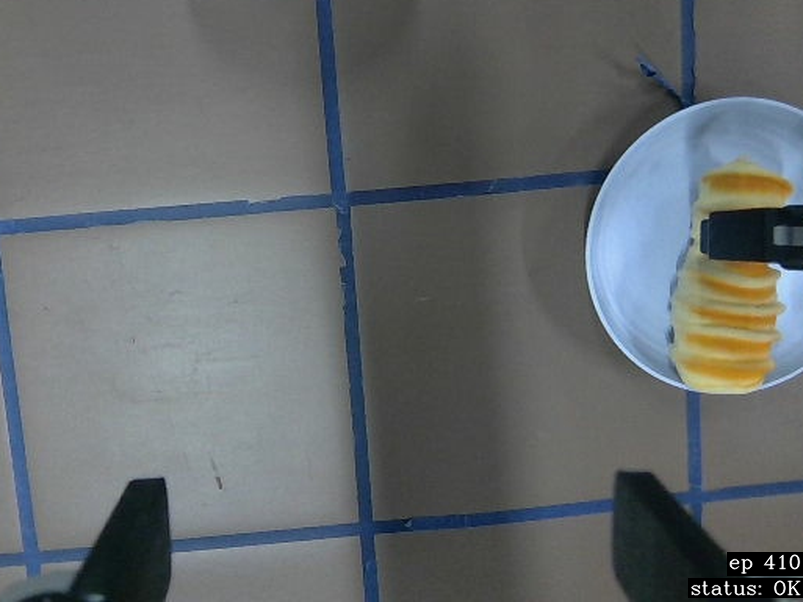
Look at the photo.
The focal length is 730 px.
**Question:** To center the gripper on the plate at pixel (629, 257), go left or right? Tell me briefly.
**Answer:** Should be right.

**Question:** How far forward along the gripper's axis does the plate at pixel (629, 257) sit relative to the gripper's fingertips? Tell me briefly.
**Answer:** 347 mm in the pointing direction.

